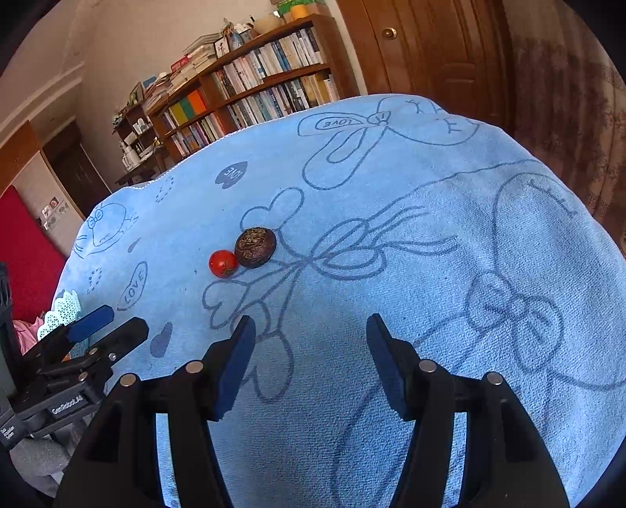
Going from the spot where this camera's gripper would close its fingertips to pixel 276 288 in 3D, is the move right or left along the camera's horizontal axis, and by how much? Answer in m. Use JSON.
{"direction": "left", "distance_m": 0.028}

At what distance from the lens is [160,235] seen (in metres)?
0.32

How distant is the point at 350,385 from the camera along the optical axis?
0.12 metres

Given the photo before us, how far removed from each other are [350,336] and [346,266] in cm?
5.6

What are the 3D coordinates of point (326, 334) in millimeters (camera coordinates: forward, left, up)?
(148, -10, -49)

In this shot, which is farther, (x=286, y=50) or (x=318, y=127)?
(x=286, y=50)

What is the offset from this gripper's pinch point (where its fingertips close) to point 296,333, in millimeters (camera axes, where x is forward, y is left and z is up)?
(27, 11, -14)

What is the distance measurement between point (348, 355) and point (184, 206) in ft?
1.15

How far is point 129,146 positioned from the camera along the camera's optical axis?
186.7cm

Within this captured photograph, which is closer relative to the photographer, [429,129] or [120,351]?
[120,351]

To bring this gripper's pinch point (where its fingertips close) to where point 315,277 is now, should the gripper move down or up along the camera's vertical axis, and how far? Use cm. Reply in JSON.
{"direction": "up", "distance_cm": 2.1}

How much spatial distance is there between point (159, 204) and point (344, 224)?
1.350 ft

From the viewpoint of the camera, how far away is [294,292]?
7.02 inches

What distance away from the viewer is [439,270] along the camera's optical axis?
0.15m

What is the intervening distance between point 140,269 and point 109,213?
0.29 metres

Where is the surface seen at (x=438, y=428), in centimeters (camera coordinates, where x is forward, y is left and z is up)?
(4.6, -3.4, -4.6)

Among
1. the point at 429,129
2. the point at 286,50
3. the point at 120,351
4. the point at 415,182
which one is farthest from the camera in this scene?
the point at 286,50

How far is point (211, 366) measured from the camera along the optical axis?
7.7 centimetres

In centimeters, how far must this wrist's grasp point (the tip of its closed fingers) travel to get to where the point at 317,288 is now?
4.8

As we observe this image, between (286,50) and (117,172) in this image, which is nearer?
(286,50)

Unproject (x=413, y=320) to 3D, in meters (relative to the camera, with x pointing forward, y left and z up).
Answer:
(0.134, -0.062, -0.038)

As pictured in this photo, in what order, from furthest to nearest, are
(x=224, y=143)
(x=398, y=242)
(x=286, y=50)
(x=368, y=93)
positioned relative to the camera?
(x=368, y=93), (x=286, y=50), (x=224, y=143), (x=398, y=242)

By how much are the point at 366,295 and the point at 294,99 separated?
129.8 centimetres

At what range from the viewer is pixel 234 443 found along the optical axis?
114 millimetres

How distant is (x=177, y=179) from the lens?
1.469 feet

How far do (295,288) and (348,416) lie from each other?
0.10m

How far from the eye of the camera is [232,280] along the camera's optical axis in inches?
8.24
